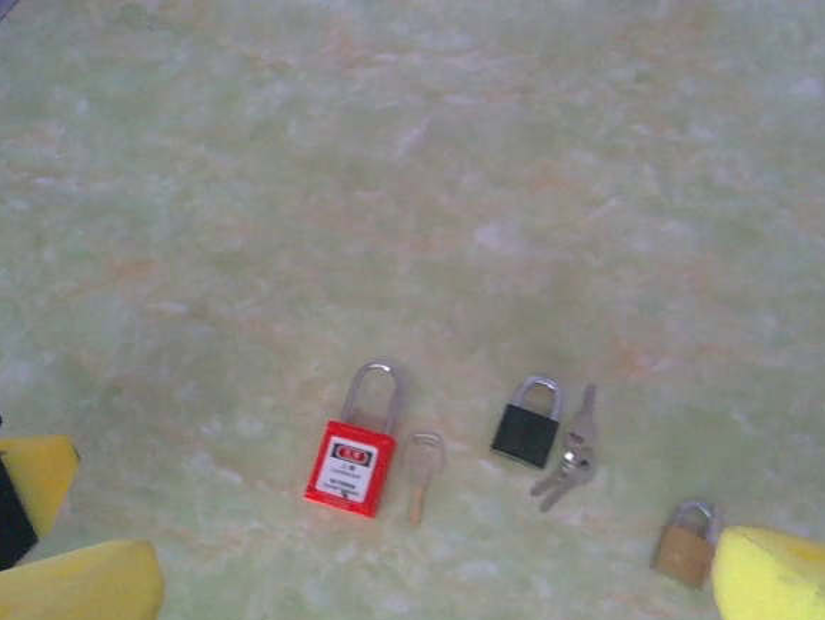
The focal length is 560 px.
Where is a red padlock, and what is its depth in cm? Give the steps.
Location: (356, 453)
Edges: (339, 507), (382, 363)
Size in pixels = sqrt((382 - 339)**2 + (507 - 363)**2) = 150 px
Physical size ~ 8.9 cm
Distance from the camera = focal length * physical size / size in pixels = 560 * 8.9 / 150 = 33.2 cm
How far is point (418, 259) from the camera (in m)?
0.366
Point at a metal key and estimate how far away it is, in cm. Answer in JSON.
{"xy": [574, 472], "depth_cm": 31.0}
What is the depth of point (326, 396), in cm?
34.0
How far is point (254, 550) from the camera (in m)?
0.313
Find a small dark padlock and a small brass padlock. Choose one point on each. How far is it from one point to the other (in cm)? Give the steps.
Small dark padlock: pixel (524, 436), depth ~ 30.9 cm
Small brass padlock: pixel (685, 550), depth ~ 28.5 cm
Difference in the image plane ~ 9.7 cm
Depth difference = 30.9 - 28.5 = 2.4 cm
Total distance = sqrt(difference in the image plane**2 + depth difference**2) = sqrt(9.7**2 + 2.4**2) = 10.0 cm
